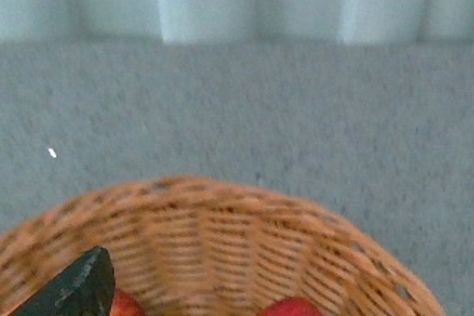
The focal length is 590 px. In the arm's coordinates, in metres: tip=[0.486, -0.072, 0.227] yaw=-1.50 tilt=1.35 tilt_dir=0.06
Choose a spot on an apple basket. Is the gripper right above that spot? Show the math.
Apple basket: pixel (205, 249)
Spot straight below the gripper: below the picture
Offset right in the picture ≈ -0.044 m
Offset up in the picture ≈ 0.110 m
Picture right, in the arm's axes = (cos(yaw), sin(yaw)) = (cos(-1.50), sin(-1.50)) = (0.071, -0.997)
Picture up, in the arm's axes = (-sin(yaw), cos(yaw)) = (0.997, 0.071)
Move = offset right × picture right + offset up × picture up = -0.044 × (0.071, -0.997) + 0.110 × (0.997, 0.071) = (0.107, 0.052) m
New position = tip + move = (0.486, -0.072) + (0.107, 0.052) = (0.593, -0.020) m
Distance to move = √(0.107² + 0.052²) = 0.119 m
Lined up (within 0.02 m)? 0.119 ≥ 0.02, so no
